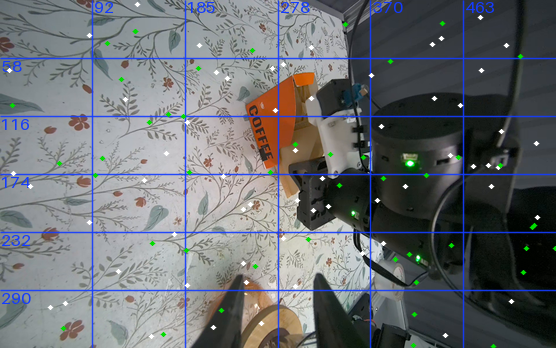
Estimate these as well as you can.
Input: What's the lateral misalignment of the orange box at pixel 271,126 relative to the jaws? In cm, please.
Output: left 0.7
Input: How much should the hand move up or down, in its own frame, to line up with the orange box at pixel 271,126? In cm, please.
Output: up 1.1
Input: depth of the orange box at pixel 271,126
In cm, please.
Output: 31.1
